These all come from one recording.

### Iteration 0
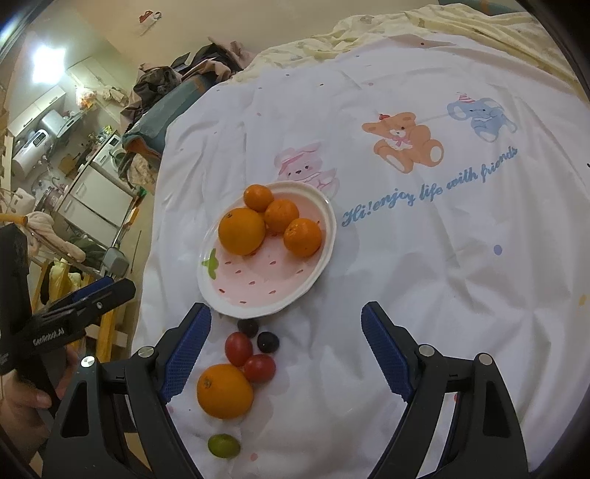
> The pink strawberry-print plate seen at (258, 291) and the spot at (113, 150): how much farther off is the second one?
Roughly 1.687 m farther from the camera.
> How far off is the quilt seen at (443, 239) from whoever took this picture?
Somewhere near 0.191 m.

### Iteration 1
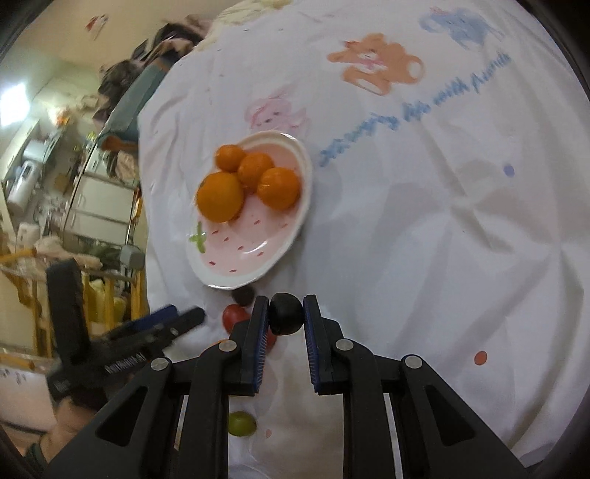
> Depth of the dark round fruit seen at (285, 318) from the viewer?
Roughly 0.110 m from the viewpoint.
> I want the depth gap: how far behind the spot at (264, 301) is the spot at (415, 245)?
The spot at (415, 245) is 0.034 m farther back.
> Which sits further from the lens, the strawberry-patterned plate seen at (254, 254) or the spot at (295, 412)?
That would be the strawberry-patterned plate seen at (254, 254).
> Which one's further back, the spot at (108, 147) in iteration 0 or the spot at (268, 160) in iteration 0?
The spot at (108, 147) in iteration 0 is more distant.

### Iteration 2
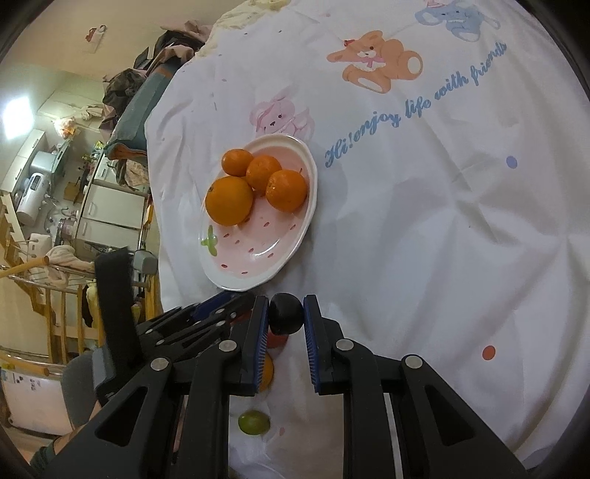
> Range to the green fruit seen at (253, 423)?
The depth is 0.181 m.
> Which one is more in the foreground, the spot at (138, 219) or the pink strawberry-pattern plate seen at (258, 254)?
It looks like the pink strawberry-pattern plate seen at (258, 254) is nearer.
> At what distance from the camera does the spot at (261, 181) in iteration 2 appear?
Roughly 0.255 m.

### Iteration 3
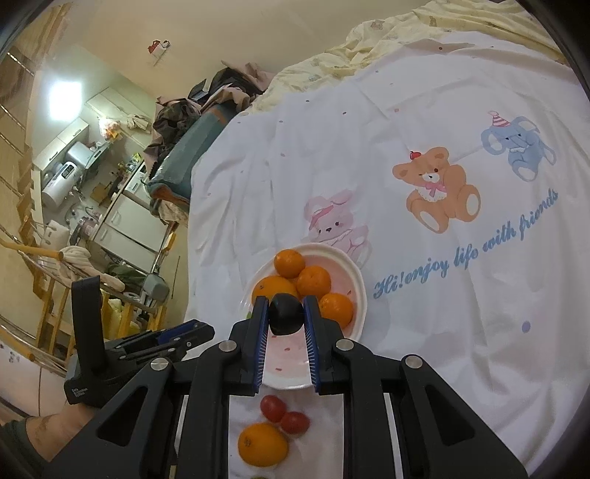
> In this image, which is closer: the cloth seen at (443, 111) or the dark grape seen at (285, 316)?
The dark grape, it seems.
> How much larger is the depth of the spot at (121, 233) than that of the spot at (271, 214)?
About 1.610 m further away.
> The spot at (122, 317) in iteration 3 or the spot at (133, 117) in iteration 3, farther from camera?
Probably the spot at (133, 117) in iteration 3.
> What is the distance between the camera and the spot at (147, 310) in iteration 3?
Estimated at 1.310 m.
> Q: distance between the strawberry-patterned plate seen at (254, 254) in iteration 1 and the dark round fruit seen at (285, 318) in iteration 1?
About 0.146 m apart.
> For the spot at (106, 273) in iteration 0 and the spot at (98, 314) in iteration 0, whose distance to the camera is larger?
The spot at (106, 273) in iteration 0 is deeper.
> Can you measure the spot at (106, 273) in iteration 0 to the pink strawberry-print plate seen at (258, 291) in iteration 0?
I get 2.228 m.
